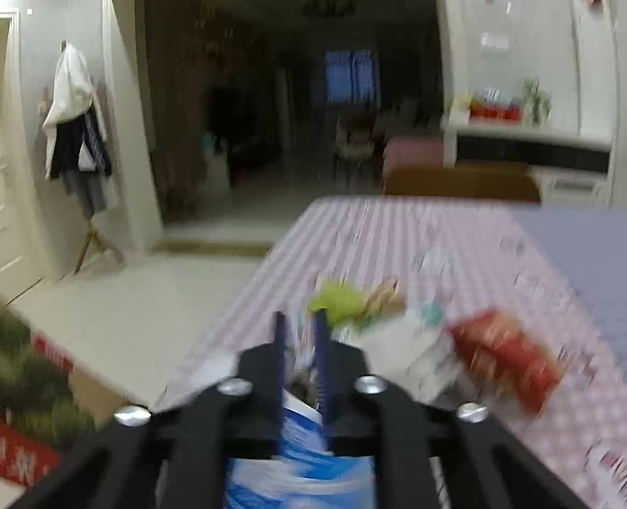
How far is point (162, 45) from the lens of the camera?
8.892ft

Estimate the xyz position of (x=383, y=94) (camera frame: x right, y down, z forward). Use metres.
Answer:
(1.232, -2.721, 5.156)

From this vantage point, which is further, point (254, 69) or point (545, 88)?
point (254, 69)

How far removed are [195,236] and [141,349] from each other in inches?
55.37

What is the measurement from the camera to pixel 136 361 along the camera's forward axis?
1296 mm

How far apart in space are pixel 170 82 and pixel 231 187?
1.52 metres

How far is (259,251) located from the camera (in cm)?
229.7

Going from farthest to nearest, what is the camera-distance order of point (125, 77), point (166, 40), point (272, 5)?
point (272, 5) > point (166, 40) > point (125, 77)

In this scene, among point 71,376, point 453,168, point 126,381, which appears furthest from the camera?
point 126,381

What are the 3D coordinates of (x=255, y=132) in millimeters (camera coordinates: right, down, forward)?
(-883, -1883, 4865)

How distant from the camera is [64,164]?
5.381ft

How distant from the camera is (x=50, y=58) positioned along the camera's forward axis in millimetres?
1572

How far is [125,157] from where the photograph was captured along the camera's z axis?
6.753ft

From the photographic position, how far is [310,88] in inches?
209.76

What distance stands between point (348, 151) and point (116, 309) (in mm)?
2897

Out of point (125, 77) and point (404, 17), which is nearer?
point (125, 77)

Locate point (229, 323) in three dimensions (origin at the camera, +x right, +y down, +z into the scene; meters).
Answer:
(-0.097, 0.082, 0.377)

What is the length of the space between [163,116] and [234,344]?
10.880 ft

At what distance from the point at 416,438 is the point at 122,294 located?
2129 millimetres

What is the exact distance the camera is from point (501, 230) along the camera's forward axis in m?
0.58

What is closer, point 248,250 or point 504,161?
point 504,161

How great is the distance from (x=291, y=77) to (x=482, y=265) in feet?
19.00

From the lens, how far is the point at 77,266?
210.7 centimetres
